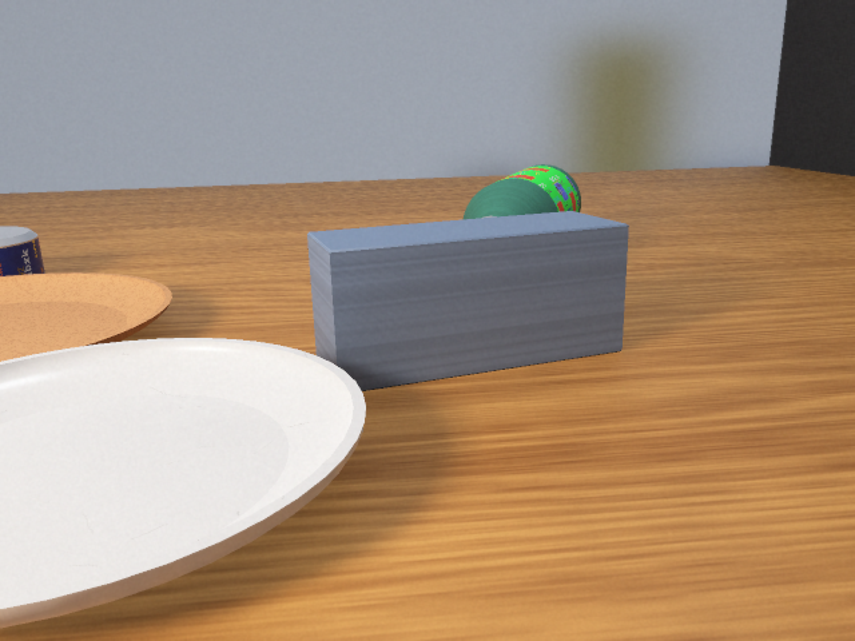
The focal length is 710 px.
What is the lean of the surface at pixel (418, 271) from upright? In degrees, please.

0

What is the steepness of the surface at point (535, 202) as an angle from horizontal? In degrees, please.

50

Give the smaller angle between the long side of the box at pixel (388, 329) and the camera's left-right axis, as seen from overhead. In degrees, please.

19

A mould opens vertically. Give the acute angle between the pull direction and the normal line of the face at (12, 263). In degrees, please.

90

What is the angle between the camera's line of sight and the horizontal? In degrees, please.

17

